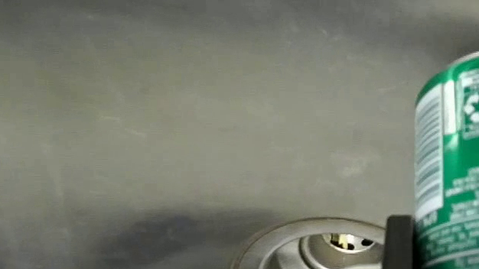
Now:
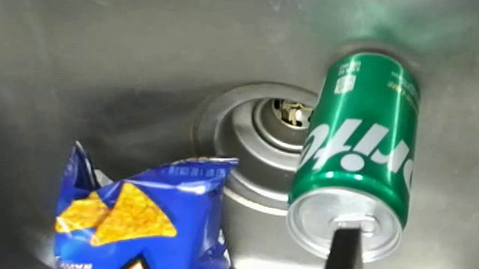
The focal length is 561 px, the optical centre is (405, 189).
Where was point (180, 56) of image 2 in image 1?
[224, 191]
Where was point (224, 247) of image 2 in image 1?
out of view
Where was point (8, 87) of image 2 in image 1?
[10, 228]
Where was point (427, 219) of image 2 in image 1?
out of view
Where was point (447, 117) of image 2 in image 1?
out of view
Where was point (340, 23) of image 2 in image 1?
hidden
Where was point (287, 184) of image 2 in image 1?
out of view
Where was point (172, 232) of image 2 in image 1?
out of view
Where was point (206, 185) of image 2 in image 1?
out of view
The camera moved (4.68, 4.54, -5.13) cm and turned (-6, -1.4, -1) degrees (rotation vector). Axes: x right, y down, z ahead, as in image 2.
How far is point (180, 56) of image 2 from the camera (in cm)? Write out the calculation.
Same point in image 1: (224, 191)
Lens distortion: small
Without the rotation = (224, 191) rotated by (6, 1.4, 1) degrees = (239, 129)
Disparity in y = 129 - 56 = 73 px
Pixels from centre = 129 - 189 = -60 px
Depth = (focal length · move down - pixels from centre · move ahead) / disparity = (561 · 4.54 - (-60) · (-5.13)) / 73 = (2546.94 - 307.8) / 73 = 2239.14 / 73 = 30.7 cm
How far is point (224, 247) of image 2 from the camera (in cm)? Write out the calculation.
Same point in image 1: out of view, so can't triangulate
Estimated depth ≈ 37.2 cm
